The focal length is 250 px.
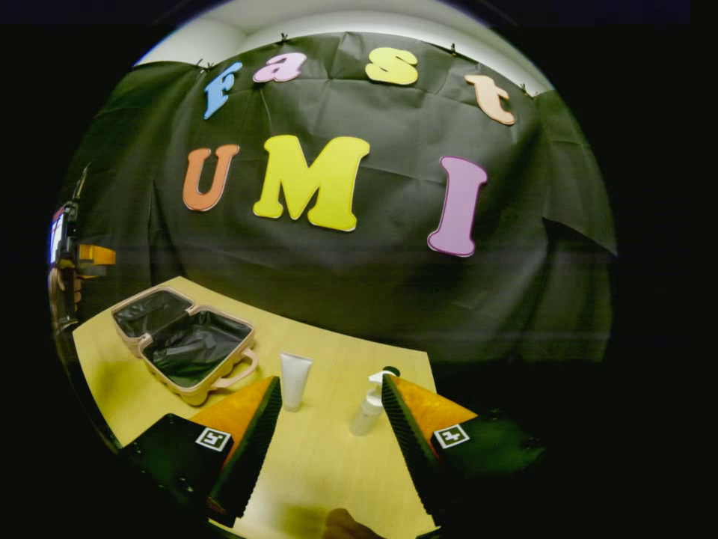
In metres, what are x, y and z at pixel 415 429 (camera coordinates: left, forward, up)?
(-0.027, 0.081, -0.075)

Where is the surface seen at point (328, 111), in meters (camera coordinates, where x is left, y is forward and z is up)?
(0.076, 0.664, 0.607)

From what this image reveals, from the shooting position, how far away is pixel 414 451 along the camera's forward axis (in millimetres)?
73

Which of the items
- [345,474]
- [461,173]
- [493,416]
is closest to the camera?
[493,416]

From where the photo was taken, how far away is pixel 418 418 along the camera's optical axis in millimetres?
90

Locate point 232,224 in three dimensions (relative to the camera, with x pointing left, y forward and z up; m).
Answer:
(0.433, 0.771, 0.191)

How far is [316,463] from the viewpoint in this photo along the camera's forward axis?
11.43 inches

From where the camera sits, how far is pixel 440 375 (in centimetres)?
79.8

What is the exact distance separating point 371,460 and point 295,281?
2.080 feet

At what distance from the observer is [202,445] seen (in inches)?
1.98

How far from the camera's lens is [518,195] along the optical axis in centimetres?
64.8

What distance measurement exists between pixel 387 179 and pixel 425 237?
0.739 feet

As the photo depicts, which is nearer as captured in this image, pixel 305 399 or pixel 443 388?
pixel 305 399

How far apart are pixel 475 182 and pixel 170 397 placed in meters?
1.01

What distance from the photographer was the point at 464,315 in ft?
2.44

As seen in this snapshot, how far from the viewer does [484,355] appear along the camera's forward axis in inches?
30.03

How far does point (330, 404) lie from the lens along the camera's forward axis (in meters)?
0.46

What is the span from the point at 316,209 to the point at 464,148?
528 millimetres

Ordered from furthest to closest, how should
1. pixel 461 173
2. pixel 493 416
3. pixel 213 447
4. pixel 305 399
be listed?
pixel 461 173 > pixel 305 399 > pixel 493 416 > pixel 213 447

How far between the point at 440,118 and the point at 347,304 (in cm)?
77.1

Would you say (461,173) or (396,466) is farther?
(461,173)

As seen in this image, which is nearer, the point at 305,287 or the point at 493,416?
the point at 493,416

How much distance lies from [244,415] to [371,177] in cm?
73.1
